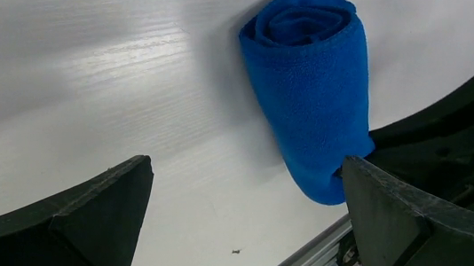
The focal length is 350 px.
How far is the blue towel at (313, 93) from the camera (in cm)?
22.1
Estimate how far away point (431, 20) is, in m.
0.395
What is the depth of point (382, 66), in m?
0.362
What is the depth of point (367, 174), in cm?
11.6
